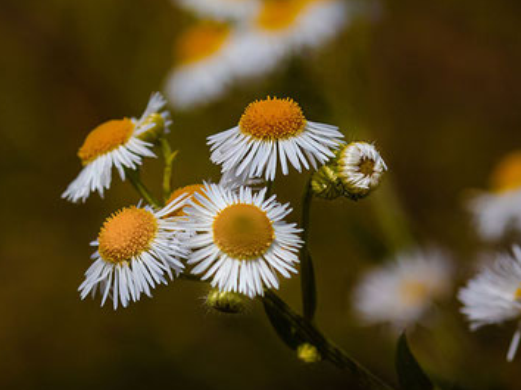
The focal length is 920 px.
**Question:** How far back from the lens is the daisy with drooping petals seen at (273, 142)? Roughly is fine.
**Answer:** 11 cm

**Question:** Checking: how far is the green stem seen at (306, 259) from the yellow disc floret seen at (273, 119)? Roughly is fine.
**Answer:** 2 cm

